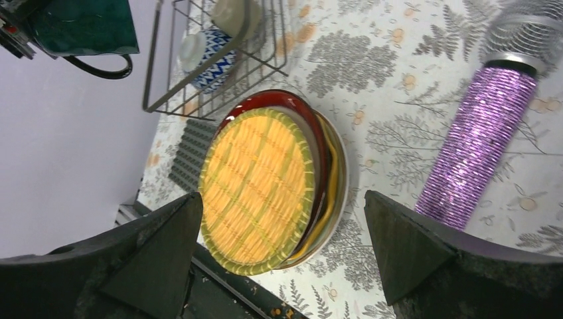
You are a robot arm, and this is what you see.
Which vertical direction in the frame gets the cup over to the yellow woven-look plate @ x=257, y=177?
down
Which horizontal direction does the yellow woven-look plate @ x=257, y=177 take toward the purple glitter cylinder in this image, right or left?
right
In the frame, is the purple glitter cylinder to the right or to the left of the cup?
right
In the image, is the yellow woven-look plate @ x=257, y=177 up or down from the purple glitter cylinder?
down
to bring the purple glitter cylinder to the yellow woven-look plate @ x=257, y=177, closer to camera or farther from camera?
farther
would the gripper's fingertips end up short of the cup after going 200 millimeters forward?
yes
